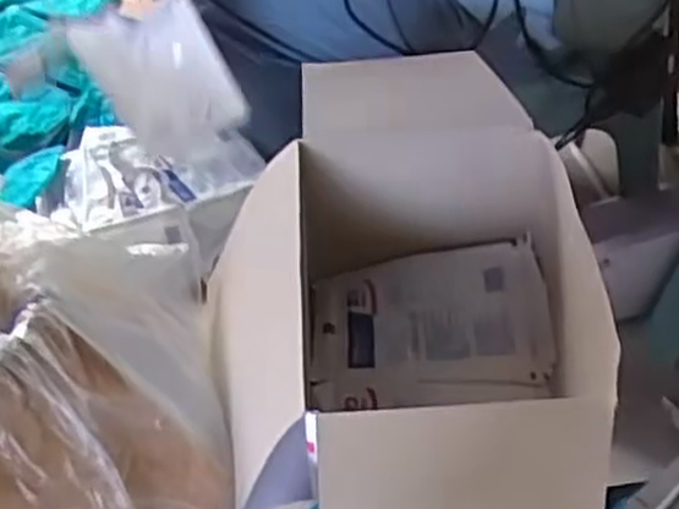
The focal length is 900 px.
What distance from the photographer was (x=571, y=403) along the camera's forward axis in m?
0.553

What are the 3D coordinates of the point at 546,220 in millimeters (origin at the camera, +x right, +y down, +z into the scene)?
(174, -28, 750)

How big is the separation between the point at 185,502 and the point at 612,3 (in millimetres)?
757

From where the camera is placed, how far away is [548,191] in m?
0.733

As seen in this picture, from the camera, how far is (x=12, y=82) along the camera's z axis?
136.1 cm

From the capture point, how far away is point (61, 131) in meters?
1.319

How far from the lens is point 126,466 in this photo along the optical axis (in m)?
0.586

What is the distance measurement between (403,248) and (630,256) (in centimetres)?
40.1

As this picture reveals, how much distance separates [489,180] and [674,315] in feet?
1.607

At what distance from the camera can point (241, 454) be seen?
0.838m

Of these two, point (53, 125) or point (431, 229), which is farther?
point (53, 125)

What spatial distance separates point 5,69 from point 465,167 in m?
0.888

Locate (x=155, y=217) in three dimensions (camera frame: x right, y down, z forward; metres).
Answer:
(-0.226, -0.046, 1.111)

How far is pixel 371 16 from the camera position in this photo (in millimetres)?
1055

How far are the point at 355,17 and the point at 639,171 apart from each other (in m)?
0.739

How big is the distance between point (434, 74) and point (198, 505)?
1.326 ft

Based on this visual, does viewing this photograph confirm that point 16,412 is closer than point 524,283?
Yes

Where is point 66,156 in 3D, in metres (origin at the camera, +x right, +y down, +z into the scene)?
(-0.384, -0.139, 1.272)

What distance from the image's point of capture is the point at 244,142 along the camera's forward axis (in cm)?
123.2

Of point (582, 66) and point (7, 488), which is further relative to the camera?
point (582, 66)

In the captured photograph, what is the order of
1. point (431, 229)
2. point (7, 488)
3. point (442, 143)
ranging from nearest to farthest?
point (7, 488) < point (442, 143) < point (431, 229)

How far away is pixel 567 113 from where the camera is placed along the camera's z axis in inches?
44.06

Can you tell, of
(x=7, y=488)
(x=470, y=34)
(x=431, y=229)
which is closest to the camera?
(x=7, y=488)
